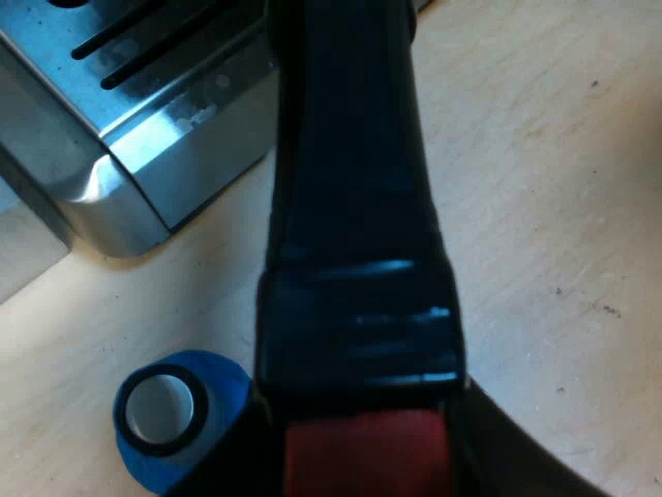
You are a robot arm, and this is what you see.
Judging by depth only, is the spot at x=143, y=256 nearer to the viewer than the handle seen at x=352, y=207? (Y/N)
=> N
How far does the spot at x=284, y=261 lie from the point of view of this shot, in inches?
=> Maybe 3.0 in.
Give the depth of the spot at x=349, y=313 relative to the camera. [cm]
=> 7.4 cm, roughly.
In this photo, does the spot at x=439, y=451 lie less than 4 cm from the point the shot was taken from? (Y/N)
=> N
